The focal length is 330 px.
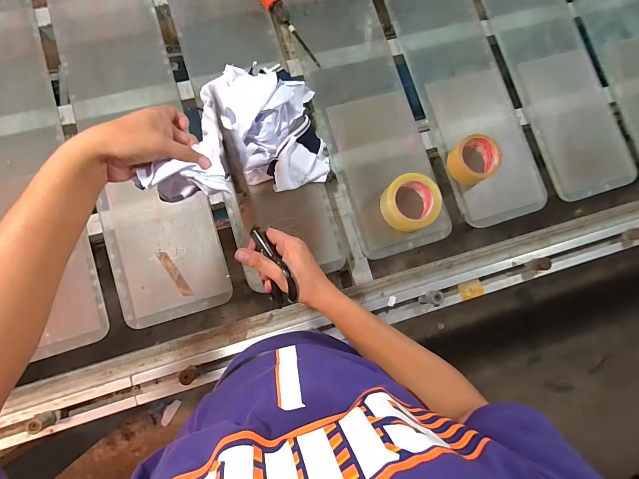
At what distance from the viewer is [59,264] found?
32.0 cm

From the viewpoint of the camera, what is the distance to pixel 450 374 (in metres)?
0.399

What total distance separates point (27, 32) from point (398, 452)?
914 mm

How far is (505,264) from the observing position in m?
0.642

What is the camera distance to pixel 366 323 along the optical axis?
42.8 cm

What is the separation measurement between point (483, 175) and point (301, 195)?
1.184ft

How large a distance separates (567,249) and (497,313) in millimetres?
840

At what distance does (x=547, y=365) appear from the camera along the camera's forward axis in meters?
1.418

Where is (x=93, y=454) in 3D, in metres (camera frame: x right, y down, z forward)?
(-0.857, 0.817, 1.261)

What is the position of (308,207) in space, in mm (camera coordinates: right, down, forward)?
(-22, -63, 664)

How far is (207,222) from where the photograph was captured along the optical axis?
635mm

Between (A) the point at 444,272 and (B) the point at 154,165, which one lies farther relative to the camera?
(A) the point at 444,272

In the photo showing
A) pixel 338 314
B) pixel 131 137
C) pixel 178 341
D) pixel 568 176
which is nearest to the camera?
pixel 131 137

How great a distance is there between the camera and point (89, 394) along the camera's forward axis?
55.4 centimetres

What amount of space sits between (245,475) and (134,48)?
0.749 metres

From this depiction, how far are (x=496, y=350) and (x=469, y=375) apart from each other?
154mm

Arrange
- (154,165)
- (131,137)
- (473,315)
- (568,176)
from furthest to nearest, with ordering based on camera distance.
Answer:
1. (473,315)
2. (568,176)
3. (154,165)
4. (131,137)

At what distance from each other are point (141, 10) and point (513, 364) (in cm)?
168.6

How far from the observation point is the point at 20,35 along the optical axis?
2.071ft

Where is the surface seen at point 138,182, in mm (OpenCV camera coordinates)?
(-203, -64, 373)

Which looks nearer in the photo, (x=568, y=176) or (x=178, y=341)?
(x=178, y=341)

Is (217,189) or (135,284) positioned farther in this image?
(135,284)

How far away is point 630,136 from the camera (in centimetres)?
71.9
